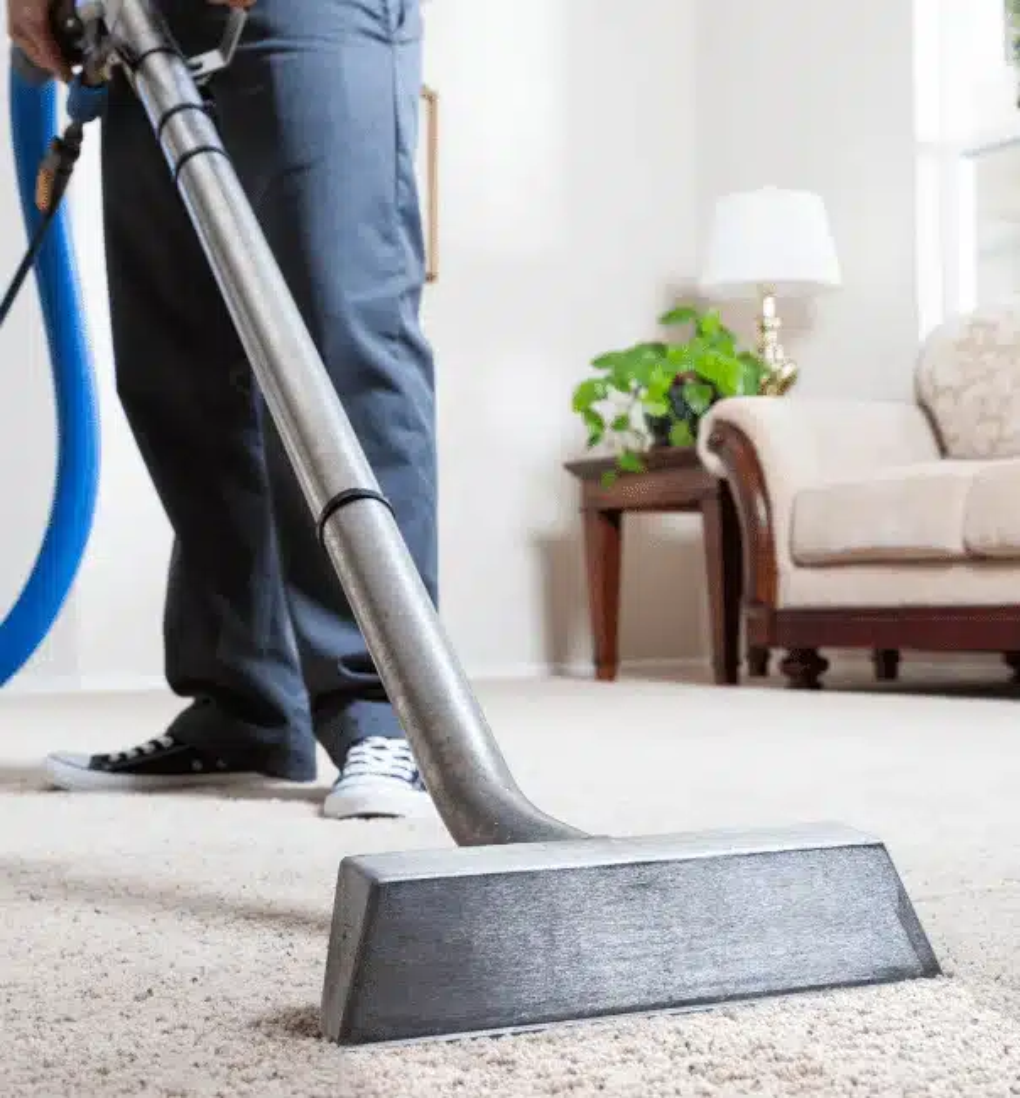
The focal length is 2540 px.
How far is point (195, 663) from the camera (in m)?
3.093
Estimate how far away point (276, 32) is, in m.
2.888
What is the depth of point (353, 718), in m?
2.872
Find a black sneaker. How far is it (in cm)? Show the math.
Position in the image: (142, 769)
Edge pixels: (46, 771), (254, 771)
Size in pixels = 254 − 46 = 208 px
True size ≈ 25.0 cm
Distance from the camera = focal length × true size / size in pixels = 2540 × 25.0 / 208 = 305.3 cm
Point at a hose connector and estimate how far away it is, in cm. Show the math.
Position in the image: (58, 169)
Edge pixels: (41, 211), (76, 122)
Size in pixels = √((76 − 41)² + (211 − 122)²) = 96 px
True size ≈ 10.5 cm
Distance from the camera = focal length × true size / size in pixels = 2540 × 10.5 / 96 = 277.8 cm
